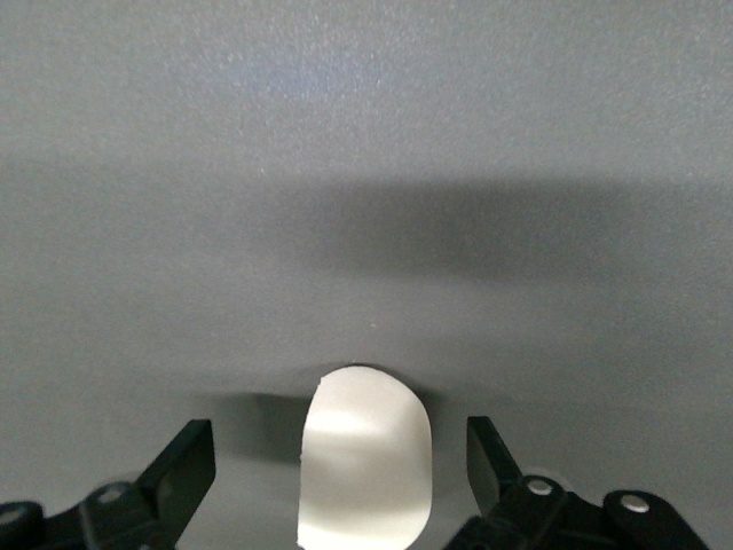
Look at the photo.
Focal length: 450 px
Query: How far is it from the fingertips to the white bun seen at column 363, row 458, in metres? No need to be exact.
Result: Estimated at 0.03 m.
